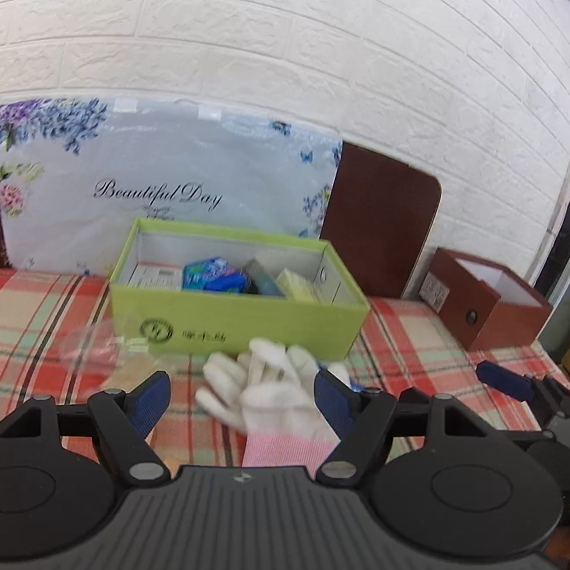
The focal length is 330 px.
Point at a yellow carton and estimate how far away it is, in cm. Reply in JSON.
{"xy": [296, 285], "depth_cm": 44.4}
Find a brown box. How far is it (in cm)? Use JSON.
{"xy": [488, 303], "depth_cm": 41.4}
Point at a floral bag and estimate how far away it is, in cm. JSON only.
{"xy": [167, 188], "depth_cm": 40.6}
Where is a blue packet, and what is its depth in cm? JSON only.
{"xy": [214, 274], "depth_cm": 36.3}
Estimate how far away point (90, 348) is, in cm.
32.7
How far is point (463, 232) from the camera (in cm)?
54.4
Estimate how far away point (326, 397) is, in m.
0.127
